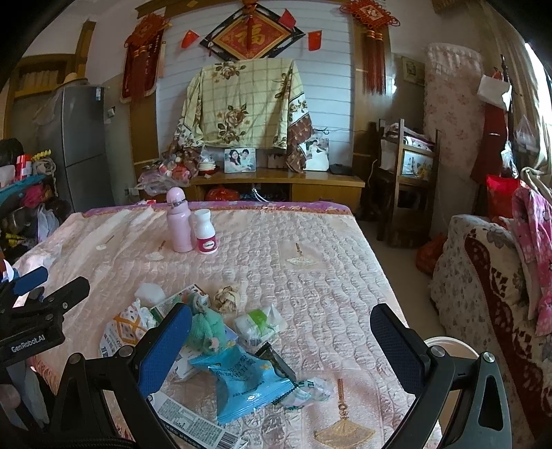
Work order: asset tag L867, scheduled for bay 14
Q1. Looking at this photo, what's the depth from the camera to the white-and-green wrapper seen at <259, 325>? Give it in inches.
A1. 12.3

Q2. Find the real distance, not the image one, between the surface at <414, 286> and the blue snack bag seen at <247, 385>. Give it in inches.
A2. 46.6

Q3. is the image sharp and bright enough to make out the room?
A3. Yes, it's mostly sharp and evenly lit, with some brighter glare near the right edge.

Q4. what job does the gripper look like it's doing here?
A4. It looks like it's picking up or sorting the wrappers and other litter spread on the patterned surface.

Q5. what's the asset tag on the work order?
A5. L867

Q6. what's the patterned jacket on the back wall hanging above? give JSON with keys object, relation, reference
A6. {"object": "patterned jacket", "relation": "above", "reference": "wooden cabinet"}

